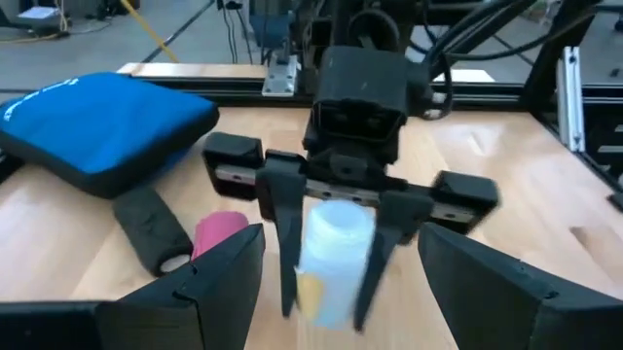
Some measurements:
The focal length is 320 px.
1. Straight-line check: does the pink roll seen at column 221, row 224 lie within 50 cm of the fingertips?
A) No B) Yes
B)
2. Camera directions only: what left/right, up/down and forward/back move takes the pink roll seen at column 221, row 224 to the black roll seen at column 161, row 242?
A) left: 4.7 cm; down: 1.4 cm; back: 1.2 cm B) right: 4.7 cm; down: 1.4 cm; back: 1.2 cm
A)
